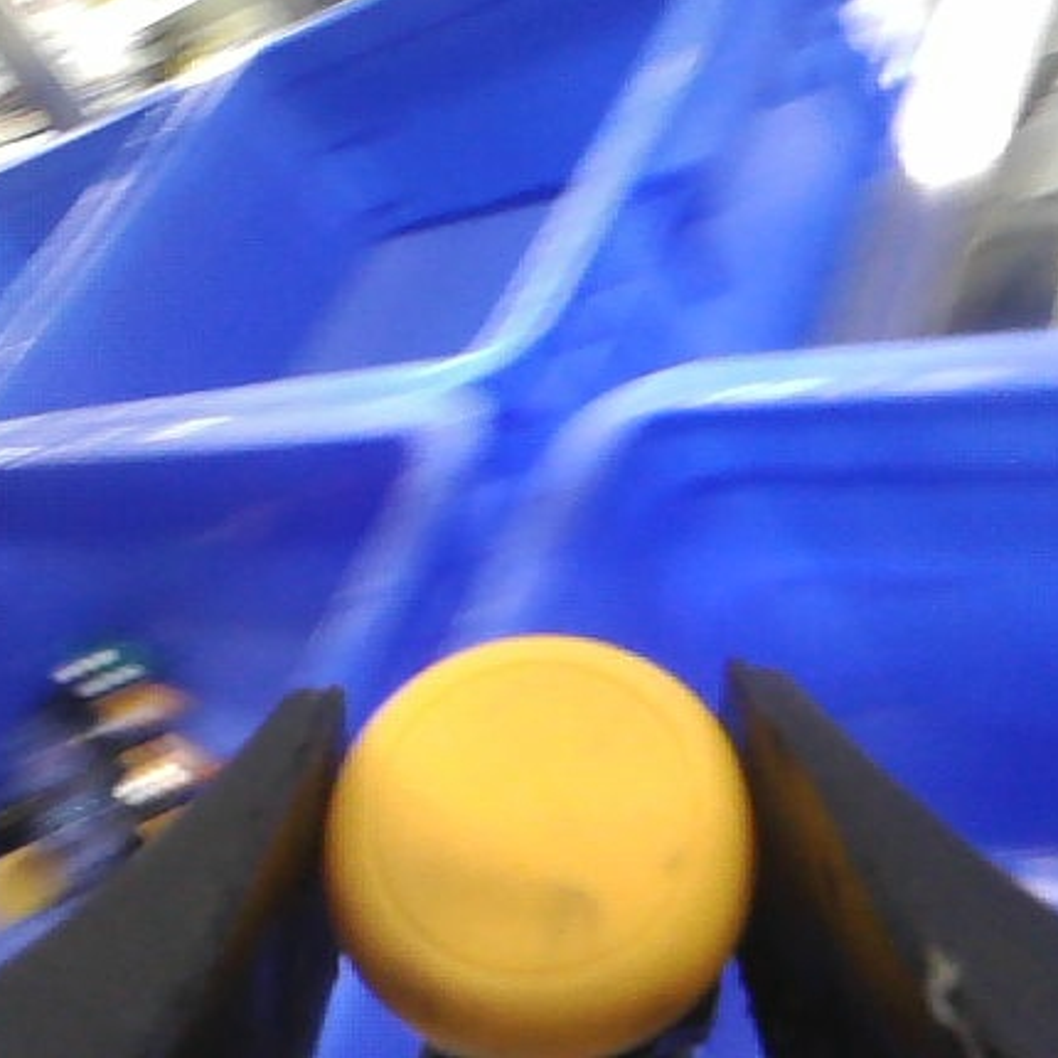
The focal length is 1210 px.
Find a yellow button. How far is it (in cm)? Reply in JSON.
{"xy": [544, 837], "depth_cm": 9.0}
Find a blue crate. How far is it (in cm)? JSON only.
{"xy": [1019, 554], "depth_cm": 30.7}
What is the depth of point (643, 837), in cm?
9.0
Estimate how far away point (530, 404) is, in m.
0.394
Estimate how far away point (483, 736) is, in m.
0.095
